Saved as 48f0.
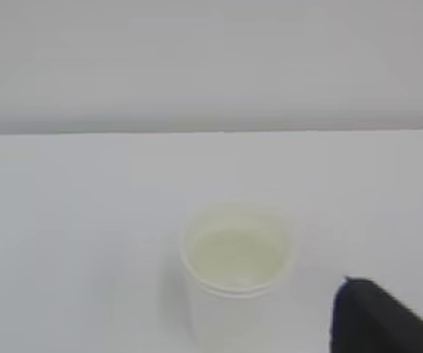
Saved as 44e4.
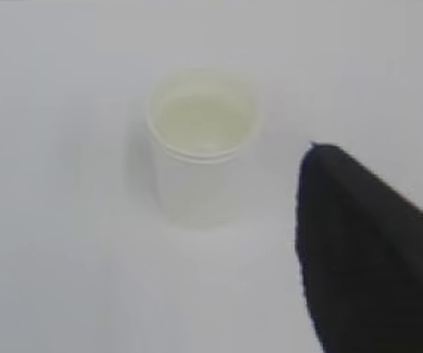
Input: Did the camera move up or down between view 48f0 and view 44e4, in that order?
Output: down
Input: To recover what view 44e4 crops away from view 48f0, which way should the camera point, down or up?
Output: up
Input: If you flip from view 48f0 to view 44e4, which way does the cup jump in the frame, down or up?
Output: up
